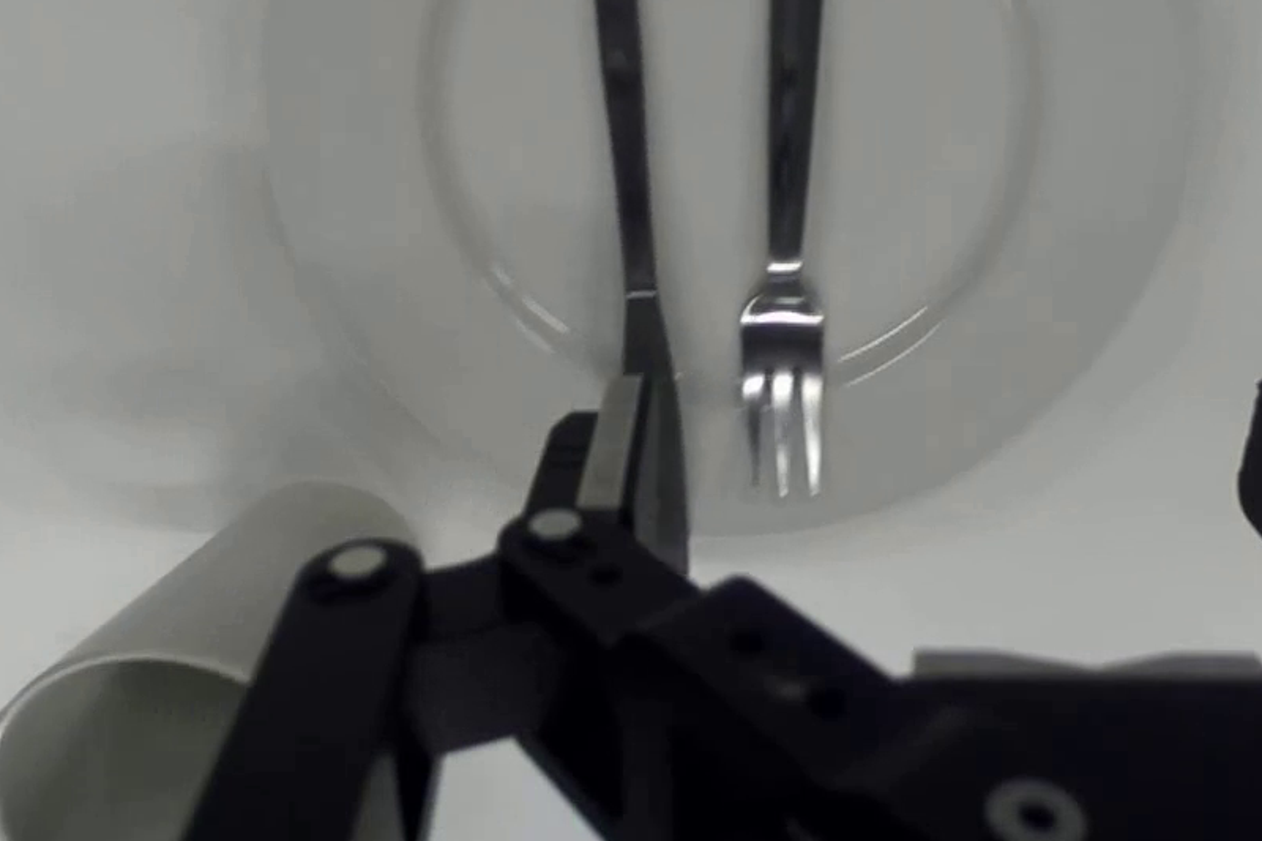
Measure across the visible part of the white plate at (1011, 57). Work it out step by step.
Real span: about 26.0 cm
Edges: (270, 122), (1192, 129)
Span in pixels = sqrt((1192 - 270)^2 + (129 - 122)^2) = 922 px
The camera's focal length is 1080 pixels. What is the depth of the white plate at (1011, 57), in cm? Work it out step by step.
Distance = focal length * real span / span in pixels = 1080 * 26.0 / 922 = 30.5 cm
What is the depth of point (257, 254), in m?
0.33
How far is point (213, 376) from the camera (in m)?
0.34
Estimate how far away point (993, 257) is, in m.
0.32
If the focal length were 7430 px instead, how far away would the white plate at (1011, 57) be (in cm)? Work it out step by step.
Distance = focal length * real span / span in pixels = 7430 * 26.0 / 922 = 209.5 cm
